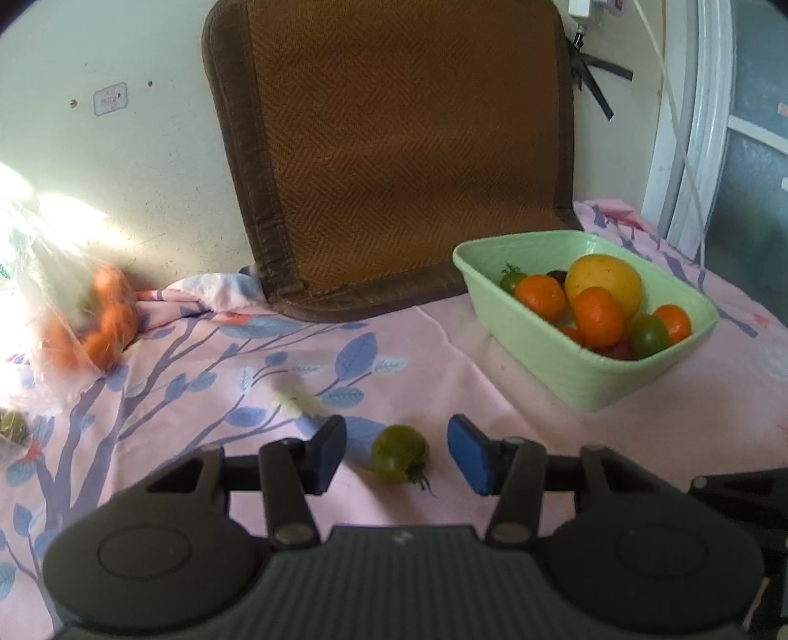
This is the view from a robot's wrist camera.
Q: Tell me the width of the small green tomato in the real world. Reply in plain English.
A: Probably around 2.6 cm.
